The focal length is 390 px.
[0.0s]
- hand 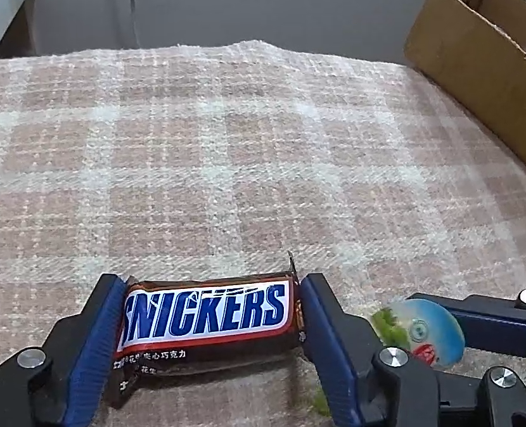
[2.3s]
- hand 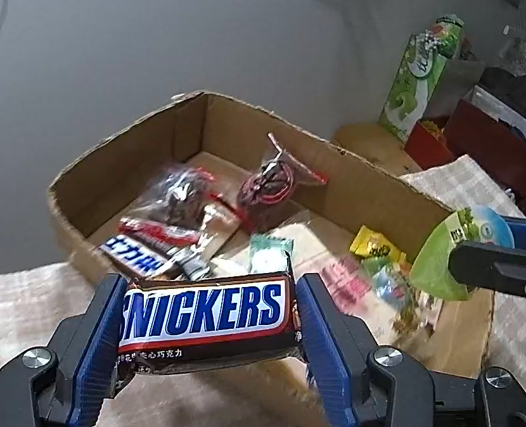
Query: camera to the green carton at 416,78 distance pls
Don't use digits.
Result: seventy-nine centimetres
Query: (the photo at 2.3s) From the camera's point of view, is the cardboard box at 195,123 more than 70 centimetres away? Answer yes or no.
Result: no
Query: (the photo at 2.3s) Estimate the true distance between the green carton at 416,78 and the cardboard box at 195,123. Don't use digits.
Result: sixty-seven centimetres
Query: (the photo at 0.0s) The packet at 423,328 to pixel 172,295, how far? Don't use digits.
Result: eight centimetres
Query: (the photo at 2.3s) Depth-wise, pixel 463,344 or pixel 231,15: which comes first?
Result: pixel 463,344
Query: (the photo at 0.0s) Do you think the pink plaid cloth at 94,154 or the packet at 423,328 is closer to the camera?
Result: the packet
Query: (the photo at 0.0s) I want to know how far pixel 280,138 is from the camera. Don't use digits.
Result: seventeen centimetres
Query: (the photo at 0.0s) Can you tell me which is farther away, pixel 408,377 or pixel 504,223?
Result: pixel 504,223
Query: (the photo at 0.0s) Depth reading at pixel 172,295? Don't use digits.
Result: ten centimetres
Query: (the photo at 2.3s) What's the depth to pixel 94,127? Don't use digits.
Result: fifty-seven centimetres
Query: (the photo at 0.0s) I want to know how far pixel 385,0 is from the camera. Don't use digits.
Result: fifty-eight centimetres
